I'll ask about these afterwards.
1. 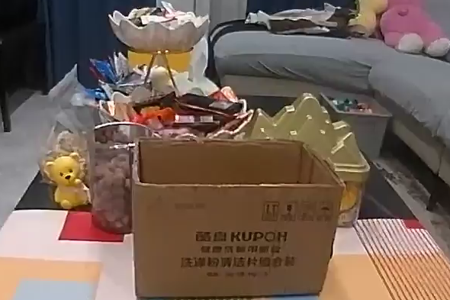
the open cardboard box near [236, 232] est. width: 23 cm
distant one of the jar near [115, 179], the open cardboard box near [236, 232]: the jar
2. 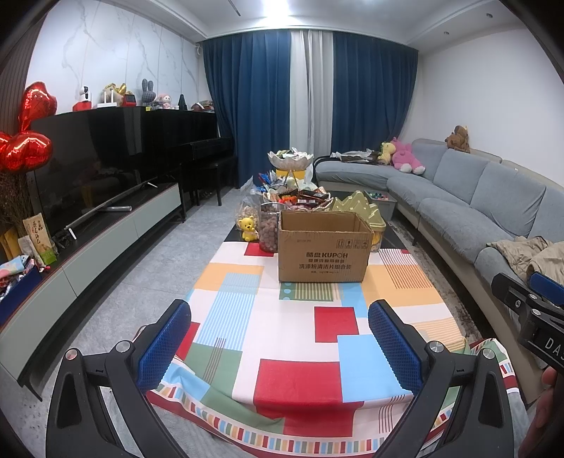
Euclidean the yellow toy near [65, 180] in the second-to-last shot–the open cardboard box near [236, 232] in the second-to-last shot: 33 cm
